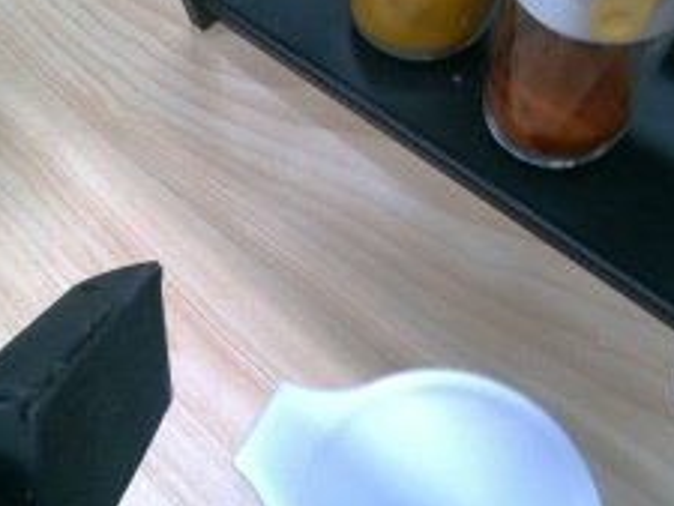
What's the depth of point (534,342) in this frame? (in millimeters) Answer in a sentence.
In camera coordinates, point (534,342) has a depth of 255 millimetres.
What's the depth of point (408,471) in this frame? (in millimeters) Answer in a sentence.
Point (408,471) lies at roughly 120 millimetres from the camera.
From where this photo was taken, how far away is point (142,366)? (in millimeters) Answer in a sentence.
The camera's distance to point (142,366) comes out to 89 millimetres.
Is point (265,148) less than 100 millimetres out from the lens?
No
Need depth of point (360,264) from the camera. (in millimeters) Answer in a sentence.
The distance between the lens and point (360,264) is 276 millimetres.
